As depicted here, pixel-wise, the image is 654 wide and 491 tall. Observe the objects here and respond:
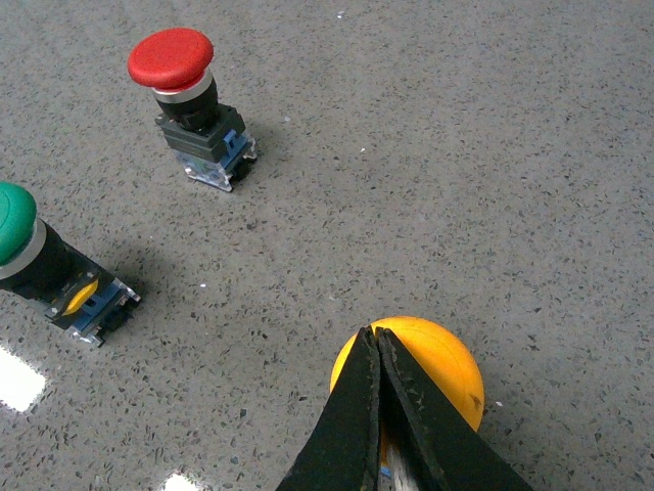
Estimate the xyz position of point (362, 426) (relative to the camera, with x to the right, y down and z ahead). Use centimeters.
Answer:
(0.6, 2.9, 6.7)

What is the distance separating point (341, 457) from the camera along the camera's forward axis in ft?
0.201

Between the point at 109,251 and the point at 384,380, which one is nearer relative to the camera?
the point at 384,380

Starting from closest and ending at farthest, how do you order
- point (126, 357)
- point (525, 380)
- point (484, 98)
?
1. point (525, 380)
2. point (126, 357)
3. point (484, 98)

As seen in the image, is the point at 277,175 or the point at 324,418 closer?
the point at 324,418

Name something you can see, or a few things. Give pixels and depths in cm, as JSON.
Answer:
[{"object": "yellow cap", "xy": [439, 363], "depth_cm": 9.9}]

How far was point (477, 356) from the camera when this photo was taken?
17.3cm

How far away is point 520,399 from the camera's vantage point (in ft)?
0.535

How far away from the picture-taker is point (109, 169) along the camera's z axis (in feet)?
0.816

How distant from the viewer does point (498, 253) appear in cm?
19.6

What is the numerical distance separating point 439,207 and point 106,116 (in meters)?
0.227

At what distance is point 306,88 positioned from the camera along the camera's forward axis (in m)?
0.267

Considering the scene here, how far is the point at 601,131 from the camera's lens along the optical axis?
226 mm

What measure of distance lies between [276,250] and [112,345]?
0.296 ft

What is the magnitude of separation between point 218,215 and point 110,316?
73mm

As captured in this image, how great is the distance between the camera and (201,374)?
0.181 metres

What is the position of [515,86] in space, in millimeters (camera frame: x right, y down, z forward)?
(116, -101, 250)

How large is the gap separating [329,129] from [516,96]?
0.115m
